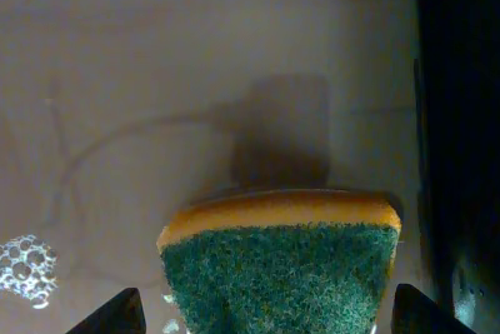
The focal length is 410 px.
how much sideways and how much vertical for the gripper to target the sponge
Measure in millimeters.
right by 2 millimetres, then up by 17 millimetres
